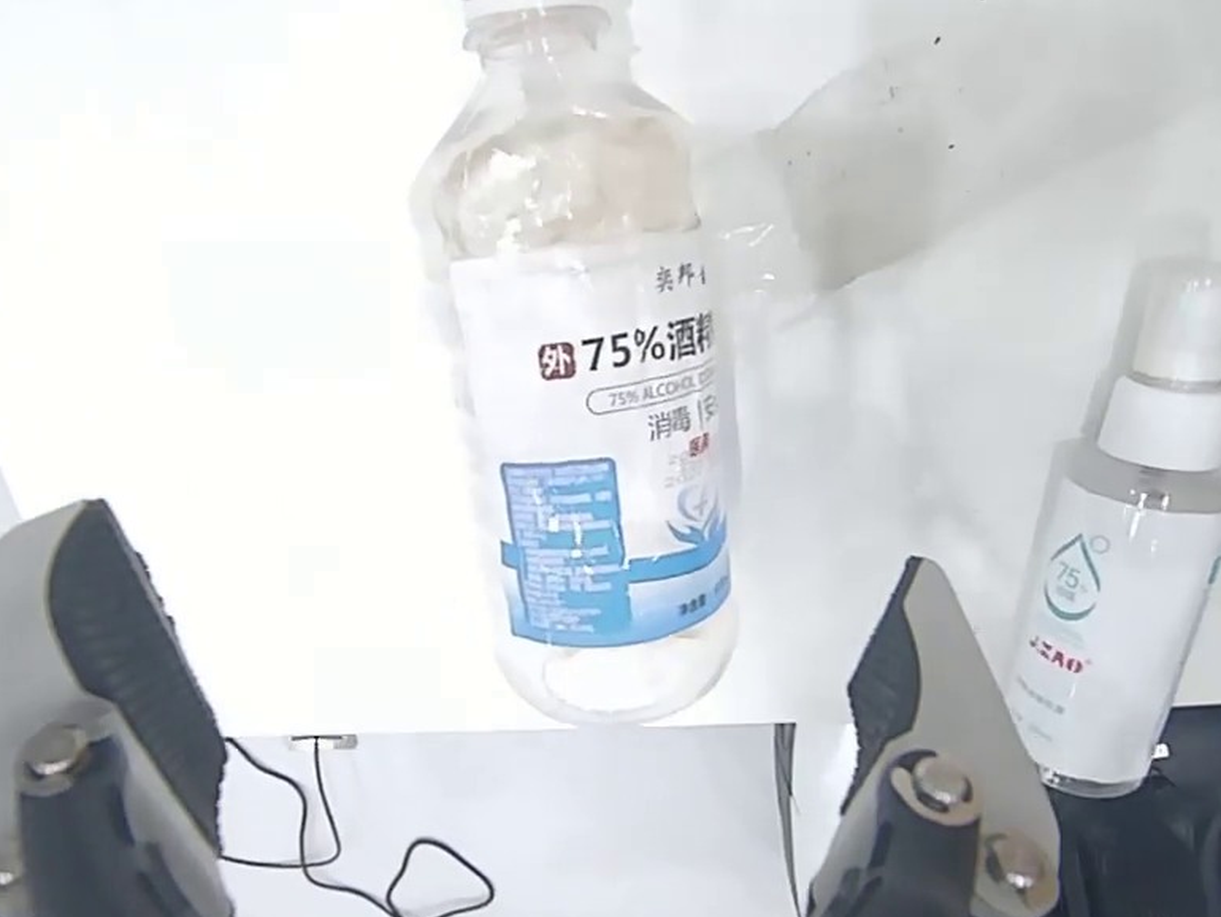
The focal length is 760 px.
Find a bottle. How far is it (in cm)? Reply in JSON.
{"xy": [566, 256], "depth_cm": 14.8}
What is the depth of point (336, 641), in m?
0.271
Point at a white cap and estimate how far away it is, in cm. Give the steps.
Pixel: (1172, 400)
Endpoints: (1158, 466), (1187, 260)
Size in the image = √((1187 − 1158)² + (466 − 260)²) = 208 px
Actual size ≈ 4.9 cm
Depth = focal length × actual size / size in the image = 760 × 4.9 / 208 = 17.9 cm
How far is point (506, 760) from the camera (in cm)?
106.6
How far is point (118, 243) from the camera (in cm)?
22.0
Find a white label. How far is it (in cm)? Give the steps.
Pixel: (587, 348)
Endpoints: (576, 248), (630, 643)
Size in the image = √((630 − 576)² + (643 − 248)²) = 399 px
Actual size ≈ 8.8 cm
Depth = focal length × actual size / size in the image = 760 × 8.8 / 399 = 16.8 cm
